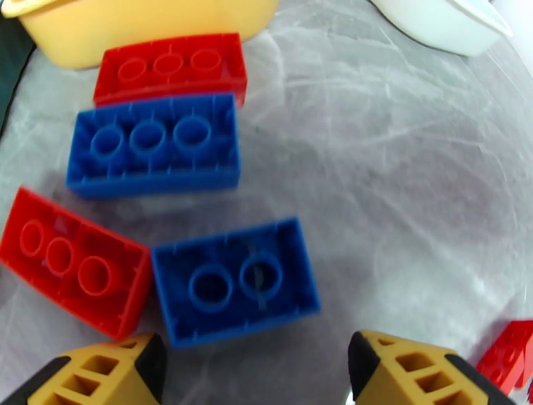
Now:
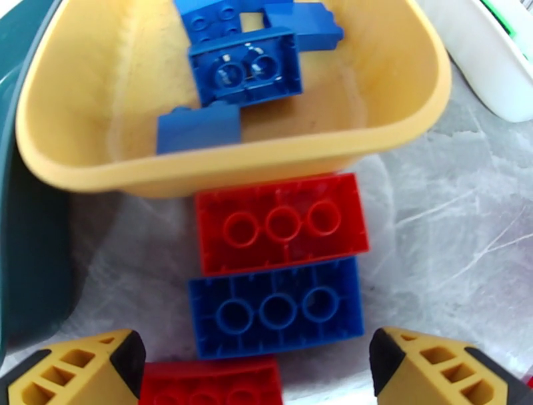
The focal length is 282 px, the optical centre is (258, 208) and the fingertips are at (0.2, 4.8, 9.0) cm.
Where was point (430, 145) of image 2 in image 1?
[329, 40]
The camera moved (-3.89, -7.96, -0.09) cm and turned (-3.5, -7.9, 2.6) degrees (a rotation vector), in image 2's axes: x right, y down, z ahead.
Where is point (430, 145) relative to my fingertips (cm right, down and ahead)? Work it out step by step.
In image 1: (329, 40)
Lens distortion: too large to triangulate
Depth by eye ≈ 13.3 cm
Right of the camera ≈ 9.7 cm
Down from the camera ≈ -3.6 cm
Offset = (right, down, depth) − fingertips = (9.7, -3.6, 13.3) − (0.2, 4.8, 9.0) = (9.5, -8.4, 4.3) cm
Between the fingers? no
